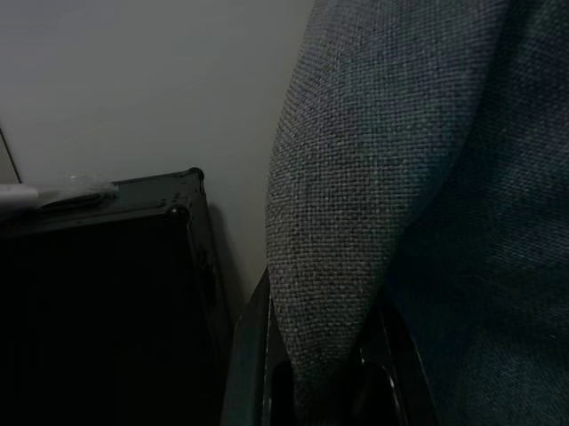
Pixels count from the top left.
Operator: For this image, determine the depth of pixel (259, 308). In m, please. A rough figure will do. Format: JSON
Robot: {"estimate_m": 0.08}
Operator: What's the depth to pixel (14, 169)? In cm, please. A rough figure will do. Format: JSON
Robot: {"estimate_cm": 85}
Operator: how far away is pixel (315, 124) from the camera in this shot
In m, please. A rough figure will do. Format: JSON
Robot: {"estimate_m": 0.07}
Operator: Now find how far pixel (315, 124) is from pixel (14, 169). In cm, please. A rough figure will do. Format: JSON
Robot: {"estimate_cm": 102}
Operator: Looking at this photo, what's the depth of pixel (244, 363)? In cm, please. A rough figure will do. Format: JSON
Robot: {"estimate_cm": 6}
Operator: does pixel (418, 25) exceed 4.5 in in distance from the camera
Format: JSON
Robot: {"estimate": false}
